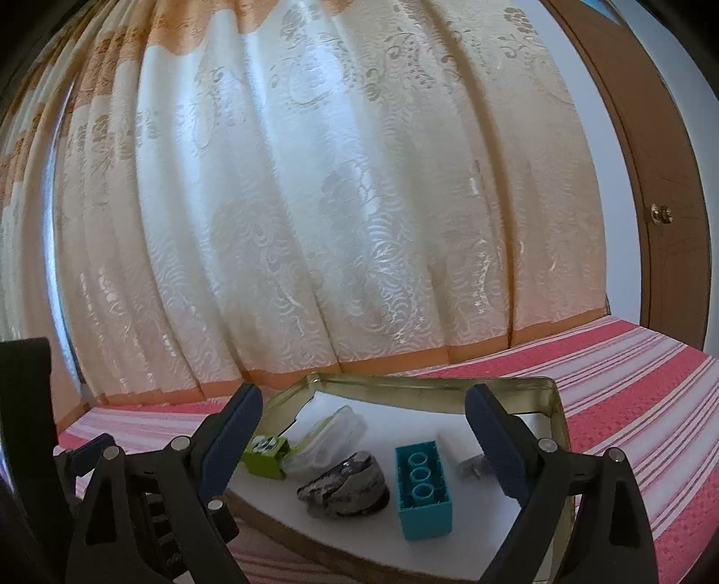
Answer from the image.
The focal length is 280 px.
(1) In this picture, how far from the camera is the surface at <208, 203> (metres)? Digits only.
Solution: 0.358
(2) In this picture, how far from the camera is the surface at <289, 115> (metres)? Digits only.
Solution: 0.321
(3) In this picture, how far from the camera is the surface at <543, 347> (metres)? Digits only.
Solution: 0.367
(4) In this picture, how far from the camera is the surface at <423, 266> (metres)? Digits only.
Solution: 0.359
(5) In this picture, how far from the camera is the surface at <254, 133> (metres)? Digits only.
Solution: 0.301
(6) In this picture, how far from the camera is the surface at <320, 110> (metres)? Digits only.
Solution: 0.298
